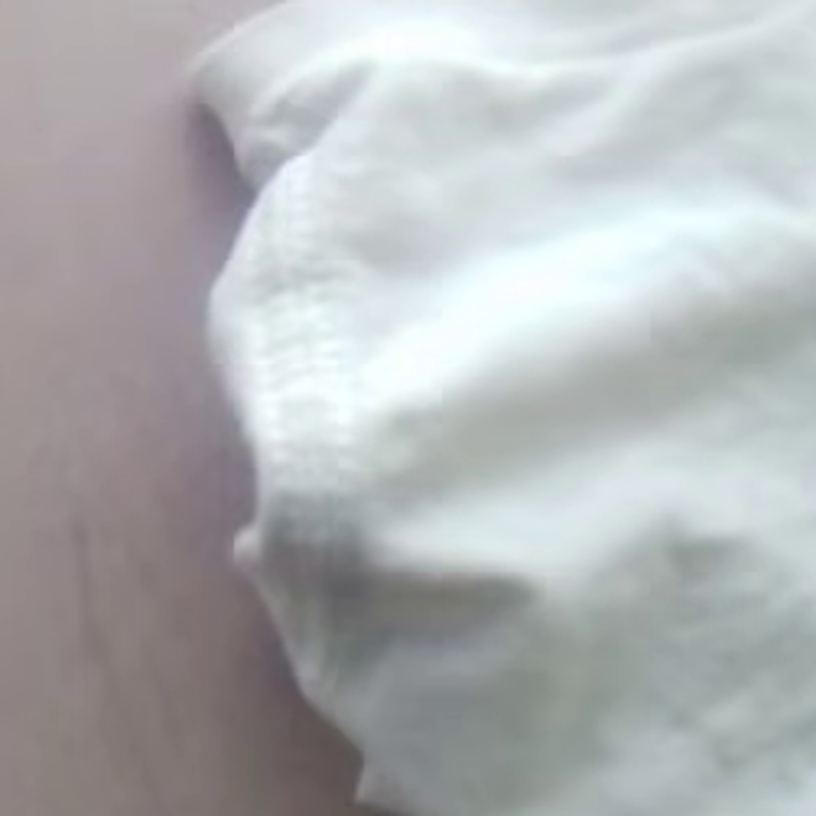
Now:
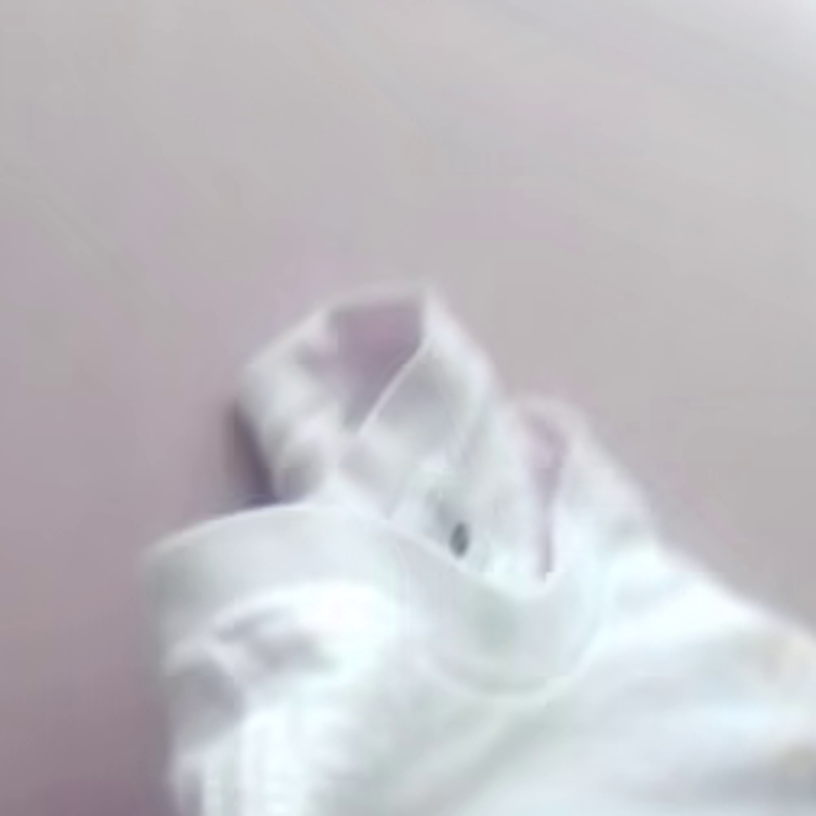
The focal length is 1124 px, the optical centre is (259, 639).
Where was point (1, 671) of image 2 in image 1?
[144, 76]
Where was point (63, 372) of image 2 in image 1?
out of view
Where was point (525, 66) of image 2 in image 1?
out of view
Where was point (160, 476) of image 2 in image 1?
out of view
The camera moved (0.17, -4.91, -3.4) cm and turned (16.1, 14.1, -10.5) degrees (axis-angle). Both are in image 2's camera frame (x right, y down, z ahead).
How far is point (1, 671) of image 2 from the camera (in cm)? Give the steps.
Match in image 1: (144, 76)
Lens distortion: too large to triangulate
Depth ~ 19.2 cm
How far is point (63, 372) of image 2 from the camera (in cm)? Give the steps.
Match in image 1: out of view, so can't triangulate
Depth ~ 20.0 cm
